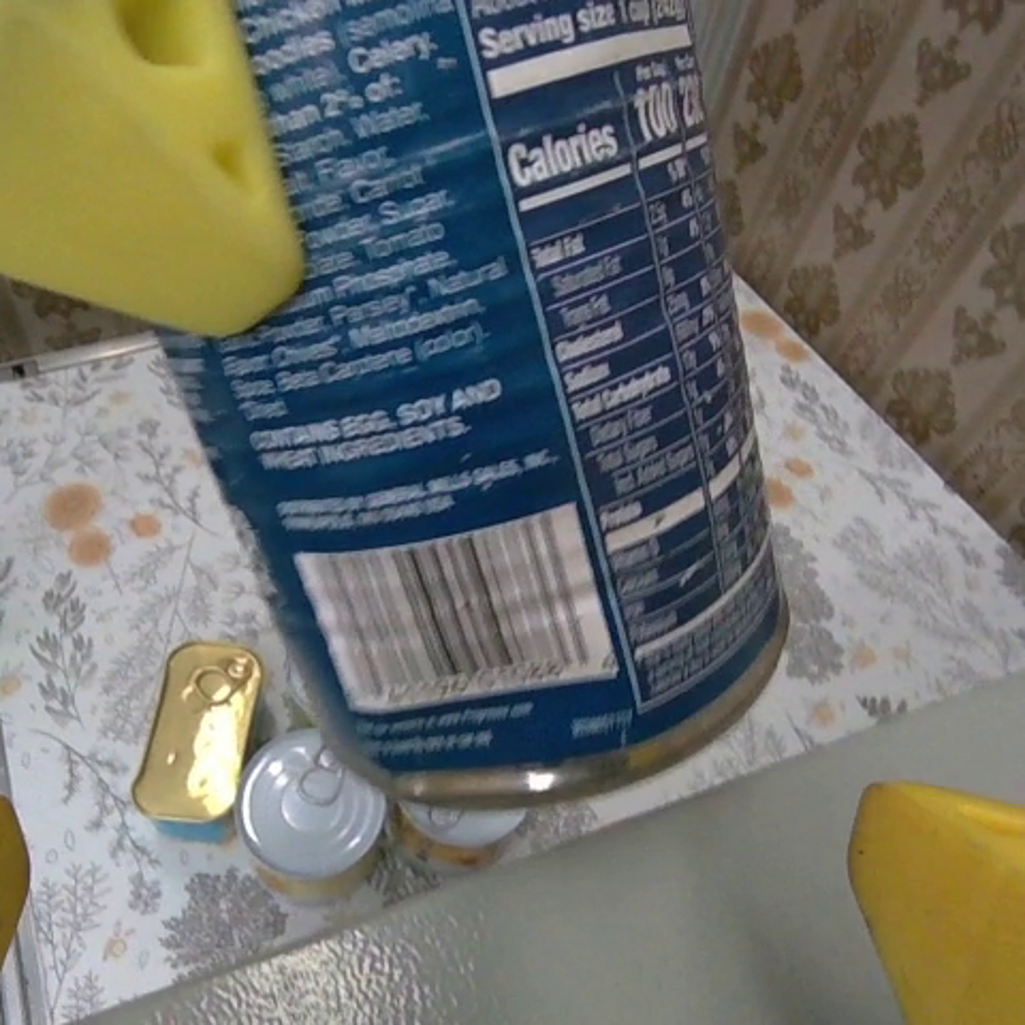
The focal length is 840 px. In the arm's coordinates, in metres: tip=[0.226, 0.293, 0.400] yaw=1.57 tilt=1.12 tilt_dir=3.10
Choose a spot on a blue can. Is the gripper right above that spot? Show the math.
Blue can: pixel (530, 364)
Where the gripper would land: (416, 911)
Gap right in the image ≈ 0.007 m
Gap up in the image ≈ 0.039 m
Image right, in the arm's axes = (cos(yaw), sin(yaw)) = (cos(1.57), sin(1.57)) = (0.001, 1.000)
Image up, in the arm's axes = (-sin(yaw), cos(yaw)) = (-1.000, 0.001)
Move = gap right × image right + gap up × image up = 0.007 × (0.001, 1.000) + 0.039 × (-1.000, 0.001) = (-0.039, 0.007) m
New position = tip + move = (0.226, 0.293) + (-0.039, 0.007) = (0.187, 0.300) m
Distance to move = √((-0.039)² + 0.007²) = 0.040 m
Lined up (within 0.02 m)? 0.040 ≥ 0.02, so no
